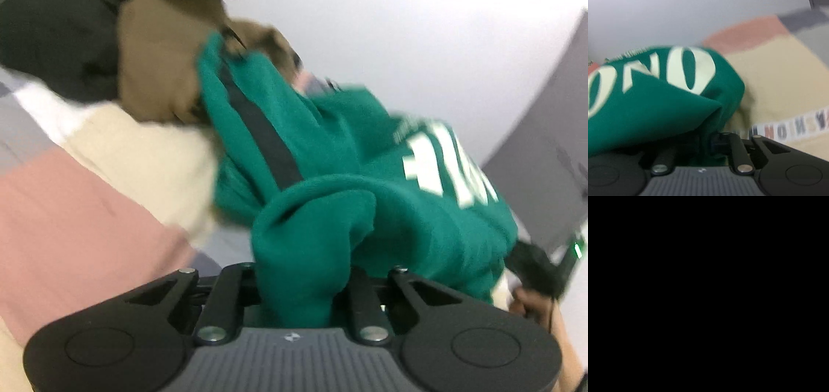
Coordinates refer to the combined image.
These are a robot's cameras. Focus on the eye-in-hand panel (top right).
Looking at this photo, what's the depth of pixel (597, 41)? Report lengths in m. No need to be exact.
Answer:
1.39 metres.
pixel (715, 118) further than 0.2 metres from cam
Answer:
No.
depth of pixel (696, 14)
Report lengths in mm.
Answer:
1244 millimetres.
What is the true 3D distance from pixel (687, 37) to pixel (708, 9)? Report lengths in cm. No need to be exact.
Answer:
36 centimetres.
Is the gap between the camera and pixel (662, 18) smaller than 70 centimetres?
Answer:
No.
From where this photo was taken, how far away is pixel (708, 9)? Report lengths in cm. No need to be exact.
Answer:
121 centimetres.
